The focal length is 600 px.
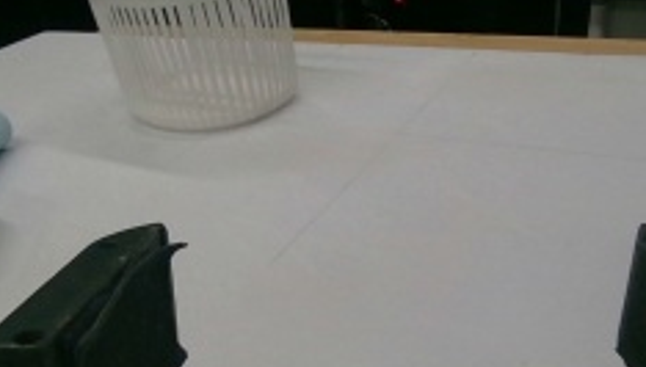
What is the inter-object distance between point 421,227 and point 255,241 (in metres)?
0.076

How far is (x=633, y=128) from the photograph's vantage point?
32.2 cm

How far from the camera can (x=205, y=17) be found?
35.4 cm

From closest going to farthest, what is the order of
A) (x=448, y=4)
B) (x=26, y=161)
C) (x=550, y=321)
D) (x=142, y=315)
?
(x=142, y=315) → (x=550, y=321) → (x=26, y=161) → (x=448, y=4)

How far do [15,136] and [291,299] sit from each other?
29.8 cm

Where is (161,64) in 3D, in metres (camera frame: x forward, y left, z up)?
(0.376, 0.097, 0.071)

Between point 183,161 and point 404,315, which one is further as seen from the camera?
point 183,161

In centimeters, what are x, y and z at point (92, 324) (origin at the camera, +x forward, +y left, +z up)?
(7.2, 2.8, -1.7)

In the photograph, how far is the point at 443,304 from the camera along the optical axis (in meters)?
0.221

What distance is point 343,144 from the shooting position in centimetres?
35.2

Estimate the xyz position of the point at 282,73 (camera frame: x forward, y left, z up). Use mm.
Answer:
(401, 25, 71)

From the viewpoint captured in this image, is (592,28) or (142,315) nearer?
(142,315)

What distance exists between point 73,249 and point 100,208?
0.038 metres

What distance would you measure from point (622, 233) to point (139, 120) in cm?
31.6

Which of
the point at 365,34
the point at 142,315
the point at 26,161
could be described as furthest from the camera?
the point at 365,34

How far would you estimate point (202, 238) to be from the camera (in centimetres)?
28.5

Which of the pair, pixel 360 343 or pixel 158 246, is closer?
pixel 158 246

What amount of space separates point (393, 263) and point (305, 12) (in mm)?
1636

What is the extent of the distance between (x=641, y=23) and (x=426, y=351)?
154.5 cm

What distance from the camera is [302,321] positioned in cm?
22.4

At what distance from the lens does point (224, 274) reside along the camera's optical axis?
257mm

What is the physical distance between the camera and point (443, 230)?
0.263 m

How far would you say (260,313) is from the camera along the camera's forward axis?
0.232 m
